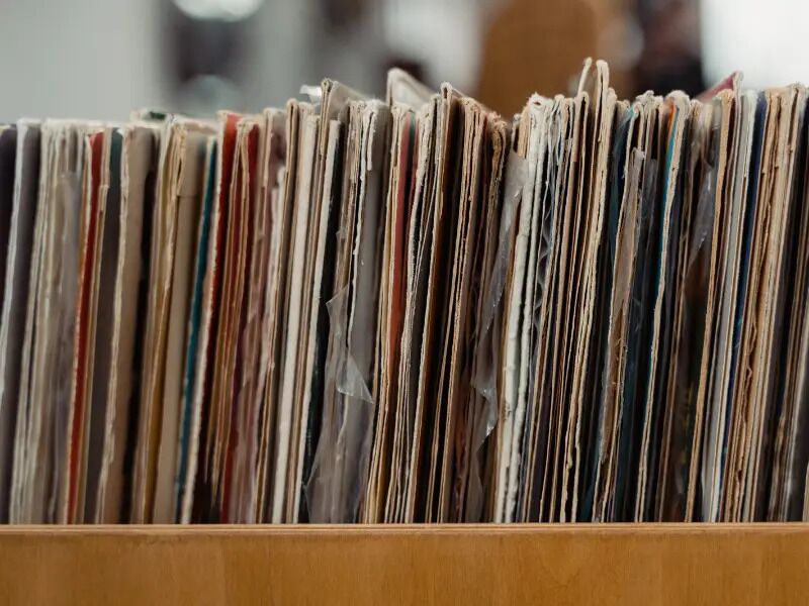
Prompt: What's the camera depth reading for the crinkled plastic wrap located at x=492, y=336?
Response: 609 millimetres

